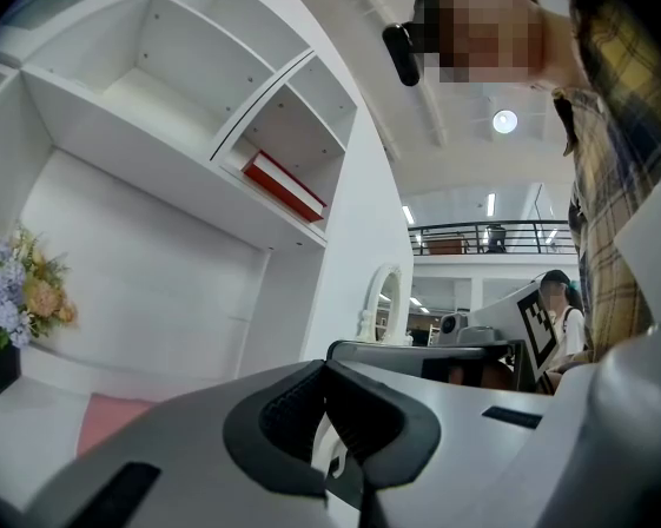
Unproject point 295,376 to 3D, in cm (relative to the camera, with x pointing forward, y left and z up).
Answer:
(8.2, 1.8, -6.0)

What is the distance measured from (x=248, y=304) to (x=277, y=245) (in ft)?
0.673

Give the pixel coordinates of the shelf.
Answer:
(166, 144)

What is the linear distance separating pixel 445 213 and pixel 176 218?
5589 mm

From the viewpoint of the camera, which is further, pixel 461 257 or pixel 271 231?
pixel 461 257

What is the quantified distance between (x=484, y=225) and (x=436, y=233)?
1.057 m

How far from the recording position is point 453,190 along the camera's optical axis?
3861 mm

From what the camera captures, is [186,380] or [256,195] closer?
[256,195]

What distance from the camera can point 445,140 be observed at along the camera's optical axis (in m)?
3.028

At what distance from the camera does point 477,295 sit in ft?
8.595

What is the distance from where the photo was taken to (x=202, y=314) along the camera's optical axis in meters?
0.392

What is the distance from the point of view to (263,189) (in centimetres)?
28.7

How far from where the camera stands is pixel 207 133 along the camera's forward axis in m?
0.382

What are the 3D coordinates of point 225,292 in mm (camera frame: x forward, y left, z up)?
(449, 295, -79)

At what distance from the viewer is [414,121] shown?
288.9 cm

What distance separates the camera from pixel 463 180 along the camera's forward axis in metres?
3.624

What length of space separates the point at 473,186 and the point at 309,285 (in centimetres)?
523.9
